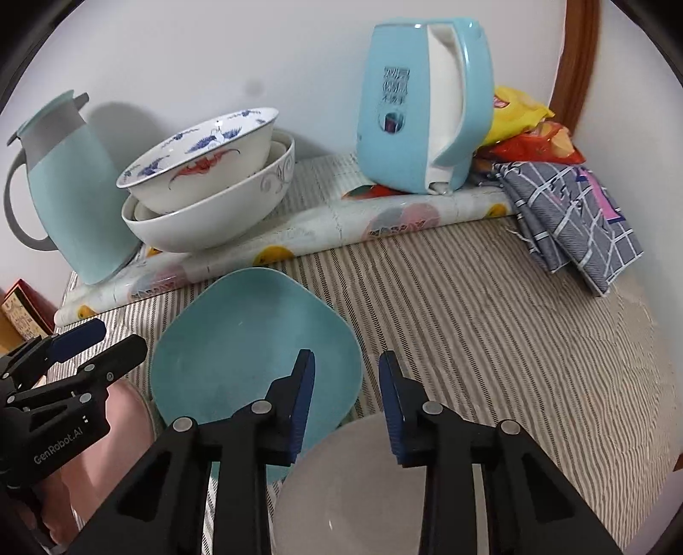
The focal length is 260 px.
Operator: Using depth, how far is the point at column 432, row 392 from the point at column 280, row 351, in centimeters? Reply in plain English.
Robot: 11 cm
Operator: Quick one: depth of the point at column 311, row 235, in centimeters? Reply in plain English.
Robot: I'd say 22 cm.
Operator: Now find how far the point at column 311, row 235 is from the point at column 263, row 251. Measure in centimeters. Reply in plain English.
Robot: About 4 cm, straight-line.
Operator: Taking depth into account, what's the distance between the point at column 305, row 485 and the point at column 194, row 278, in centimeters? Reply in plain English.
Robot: 19 cm
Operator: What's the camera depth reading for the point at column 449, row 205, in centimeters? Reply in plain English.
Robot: It's 24 cm away.
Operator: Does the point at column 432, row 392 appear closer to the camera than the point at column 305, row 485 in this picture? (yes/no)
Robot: no
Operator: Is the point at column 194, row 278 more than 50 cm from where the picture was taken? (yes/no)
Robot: no
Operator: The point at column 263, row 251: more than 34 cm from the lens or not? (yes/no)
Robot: no
